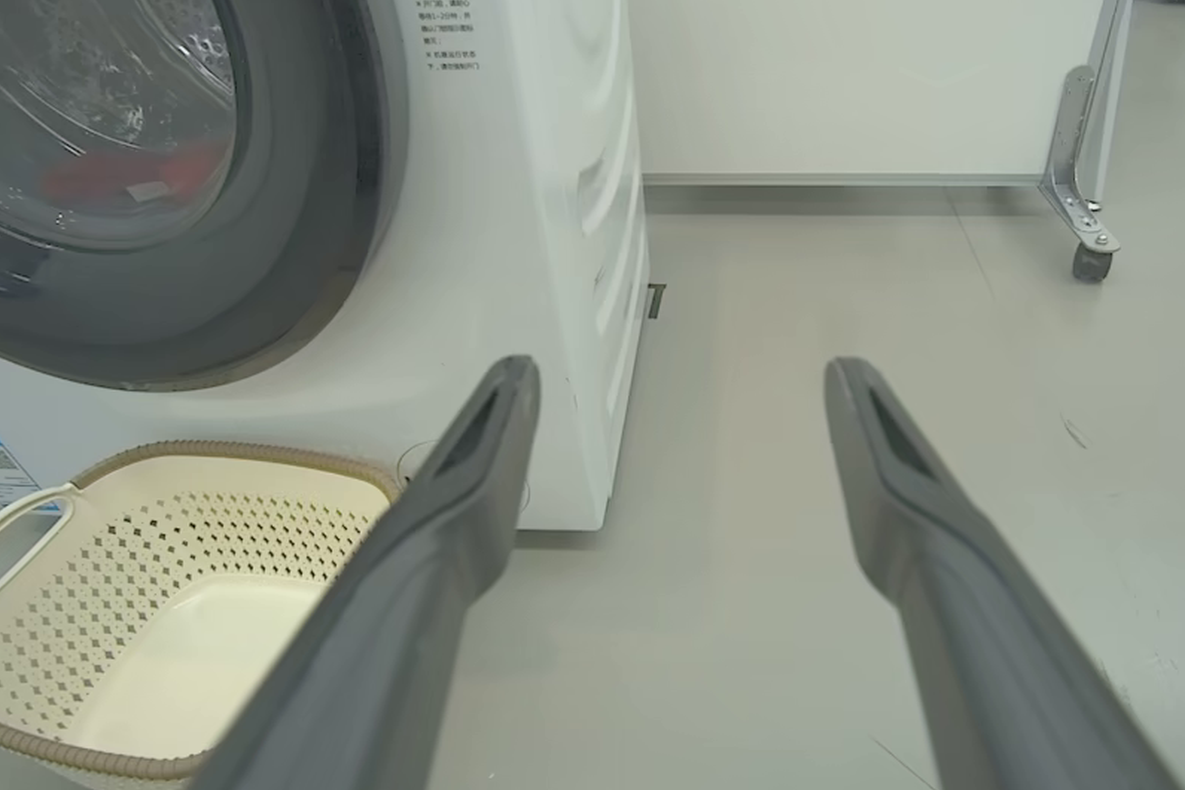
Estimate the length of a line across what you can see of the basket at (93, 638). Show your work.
Real size ≈ 24.2 cm
Opposite edges: (13, 751), (234, 444)
Size in pixels = √((234 − 13)² + (751 − 444)²) = 378 px
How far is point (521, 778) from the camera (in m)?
0.504
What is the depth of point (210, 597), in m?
0.624
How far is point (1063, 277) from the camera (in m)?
0.964
